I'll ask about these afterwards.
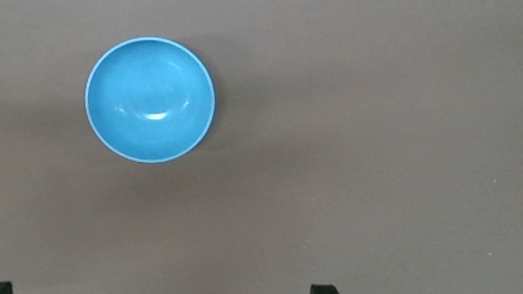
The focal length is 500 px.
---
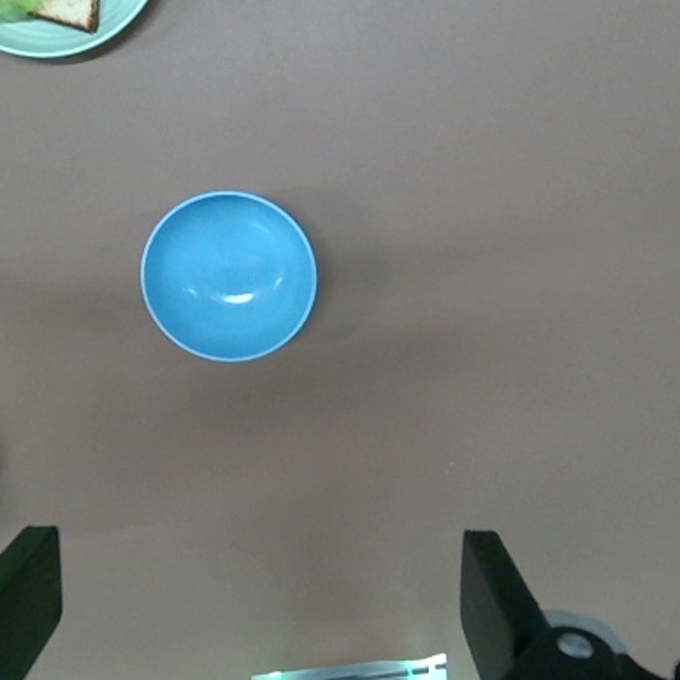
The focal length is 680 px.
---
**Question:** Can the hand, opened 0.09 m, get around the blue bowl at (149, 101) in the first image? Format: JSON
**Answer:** {"value": false}

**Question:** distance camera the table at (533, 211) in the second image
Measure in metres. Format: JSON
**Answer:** {"value_m": 0.563}

